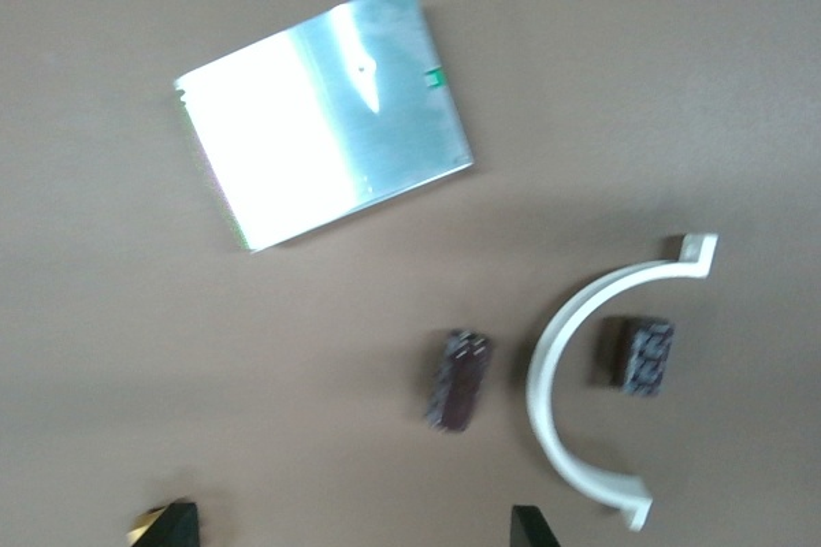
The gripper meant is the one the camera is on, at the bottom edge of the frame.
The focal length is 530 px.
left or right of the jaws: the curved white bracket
right
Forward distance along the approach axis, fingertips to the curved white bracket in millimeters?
188
